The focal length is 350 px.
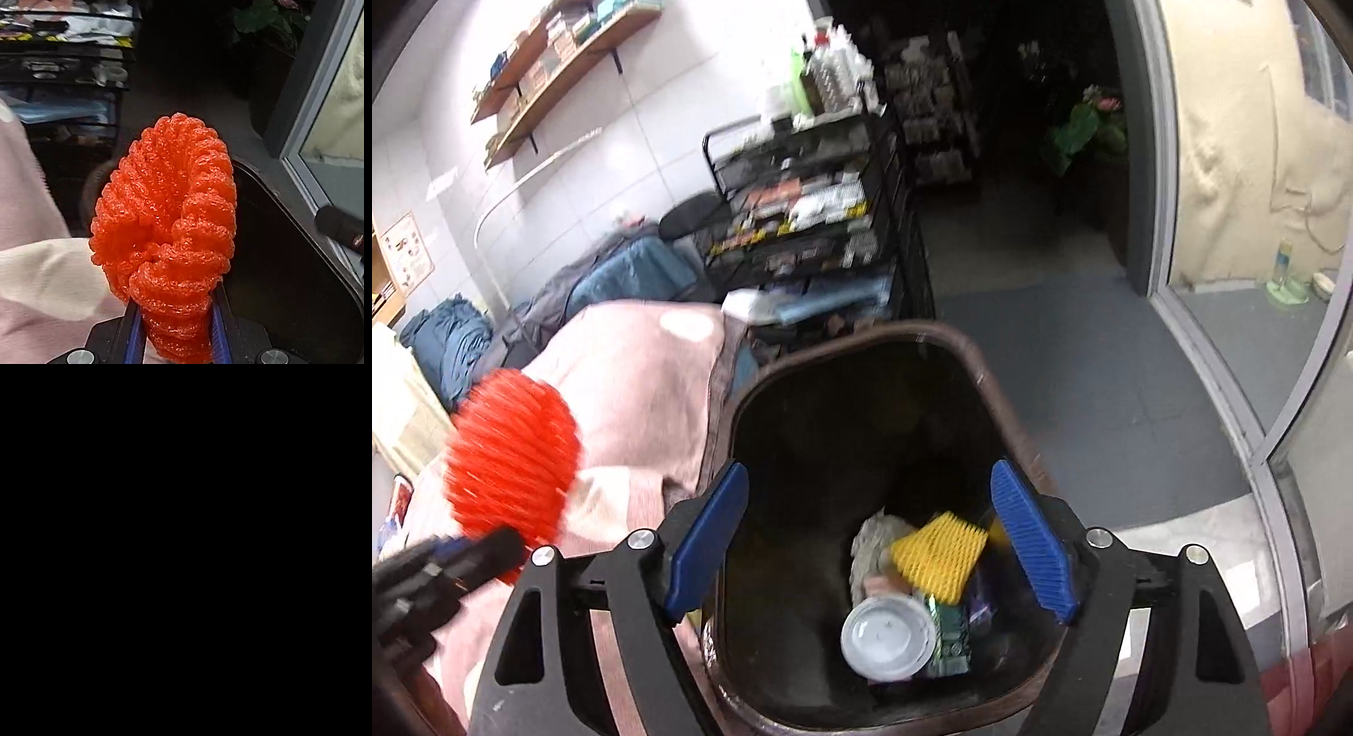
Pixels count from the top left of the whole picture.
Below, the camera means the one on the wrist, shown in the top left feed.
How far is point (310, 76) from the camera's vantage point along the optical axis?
4.728 feet

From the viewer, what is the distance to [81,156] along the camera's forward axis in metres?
0.724

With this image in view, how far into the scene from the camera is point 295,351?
1.187 ft

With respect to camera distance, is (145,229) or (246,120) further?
(246,120)

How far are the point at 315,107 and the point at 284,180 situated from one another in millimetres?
378

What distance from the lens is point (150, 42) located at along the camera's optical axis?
284.7 centimetres

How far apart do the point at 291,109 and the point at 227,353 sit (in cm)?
164.0

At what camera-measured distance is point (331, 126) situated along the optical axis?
159.4cm

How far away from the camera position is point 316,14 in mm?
1341

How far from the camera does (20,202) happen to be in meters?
0.230

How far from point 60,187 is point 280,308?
1.812 feet

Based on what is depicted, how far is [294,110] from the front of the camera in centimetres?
157.1

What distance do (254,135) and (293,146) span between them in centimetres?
28.9

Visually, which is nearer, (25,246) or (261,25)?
(25,246)

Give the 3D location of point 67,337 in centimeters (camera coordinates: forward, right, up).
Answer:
(14.8, -5.5, -7.3)

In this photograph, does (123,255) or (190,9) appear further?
(190,9)

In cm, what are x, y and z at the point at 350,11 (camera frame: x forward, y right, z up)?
(121.9, 70.4, 72.7)
